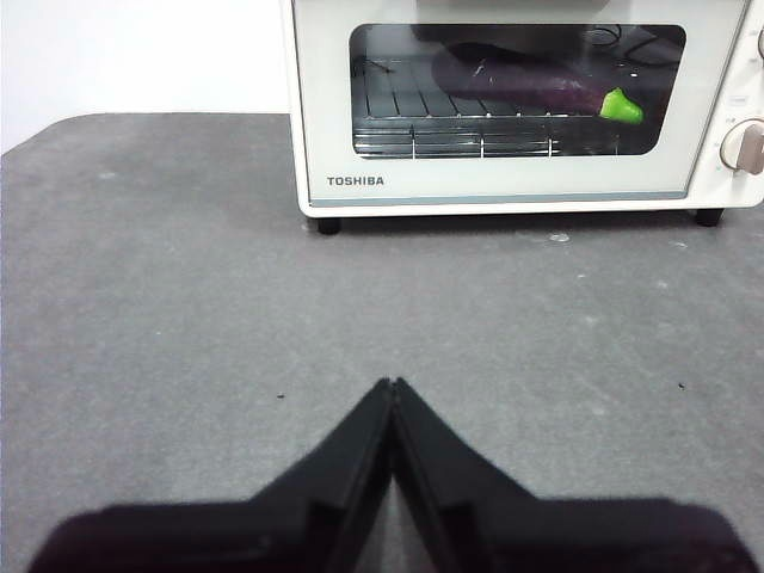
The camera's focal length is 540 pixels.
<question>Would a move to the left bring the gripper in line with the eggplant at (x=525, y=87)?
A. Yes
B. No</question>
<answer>B.</answer>
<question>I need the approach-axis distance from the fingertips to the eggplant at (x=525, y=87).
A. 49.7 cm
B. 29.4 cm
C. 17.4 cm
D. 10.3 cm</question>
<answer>B.</answer>
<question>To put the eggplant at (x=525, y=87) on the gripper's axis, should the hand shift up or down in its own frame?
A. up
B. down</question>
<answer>A.</answer>
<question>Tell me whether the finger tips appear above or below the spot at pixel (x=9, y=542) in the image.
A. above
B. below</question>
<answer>A.</answer>
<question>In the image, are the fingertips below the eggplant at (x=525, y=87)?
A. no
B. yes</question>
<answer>B.</answer>
